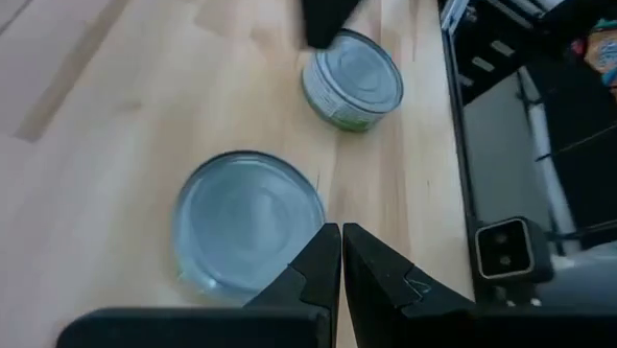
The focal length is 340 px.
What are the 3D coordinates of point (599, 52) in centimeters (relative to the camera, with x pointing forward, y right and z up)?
(223.4, 194.9, 81.0)

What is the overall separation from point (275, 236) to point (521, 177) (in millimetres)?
2323

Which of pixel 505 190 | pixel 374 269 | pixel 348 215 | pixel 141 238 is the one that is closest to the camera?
pixel 374 269

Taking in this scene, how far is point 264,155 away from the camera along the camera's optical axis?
20.2 centimetres

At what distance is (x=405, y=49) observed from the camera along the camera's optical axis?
1.281ft

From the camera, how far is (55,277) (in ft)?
0.525

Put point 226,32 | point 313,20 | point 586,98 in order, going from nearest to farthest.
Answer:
point 313,20, point 226,32, point 586,98

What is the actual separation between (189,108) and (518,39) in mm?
578

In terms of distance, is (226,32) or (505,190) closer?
(226,32)

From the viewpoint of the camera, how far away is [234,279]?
16.6cm

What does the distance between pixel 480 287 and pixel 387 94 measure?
17.7 centimetres

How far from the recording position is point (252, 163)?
0.197 metres

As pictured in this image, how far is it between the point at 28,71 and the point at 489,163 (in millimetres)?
2157

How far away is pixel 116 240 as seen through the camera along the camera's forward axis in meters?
0.178

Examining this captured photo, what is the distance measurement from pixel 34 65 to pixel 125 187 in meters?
0.090

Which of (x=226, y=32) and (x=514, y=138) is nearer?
(x=226, y=32)

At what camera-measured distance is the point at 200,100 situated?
237mm

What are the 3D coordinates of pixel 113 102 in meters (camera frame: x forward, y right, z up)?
(0.208, -0.120, 0.044)

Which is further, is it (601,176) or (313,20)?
(601,176)

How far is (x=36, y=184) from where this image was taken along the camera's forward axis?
0.565 feet

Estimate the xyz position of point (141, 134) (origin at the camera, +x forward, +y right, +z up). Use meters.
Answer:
(0.208, -0.103, 0.024)

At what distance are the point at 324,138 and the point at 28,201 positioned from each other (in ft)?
0.624

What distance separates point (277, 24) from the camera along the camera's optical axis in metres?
0.307
